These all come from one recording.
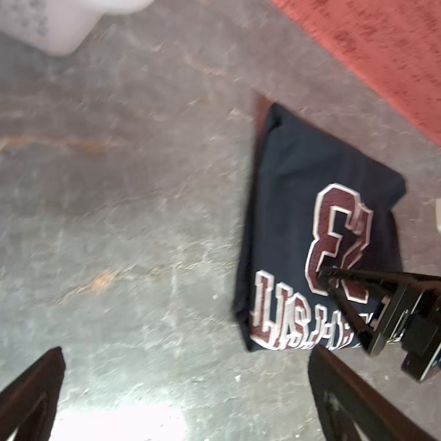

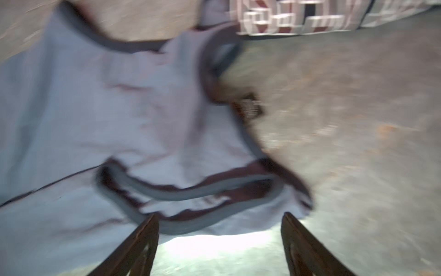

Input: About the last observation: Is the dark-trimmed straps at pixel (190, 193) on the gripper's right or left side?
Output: left
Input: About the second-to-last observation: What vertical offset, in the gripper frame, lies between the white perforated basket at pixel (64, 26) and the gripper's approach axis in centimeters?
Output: up: 11.8cm
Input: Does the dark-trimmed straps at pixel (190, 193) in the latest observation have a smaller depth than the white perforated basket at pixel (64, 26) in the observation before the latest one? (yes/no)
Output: no
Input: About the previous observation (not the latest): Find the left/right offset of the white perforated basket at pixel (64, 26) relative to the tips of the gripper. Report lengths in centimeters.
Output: left: 7.2cm
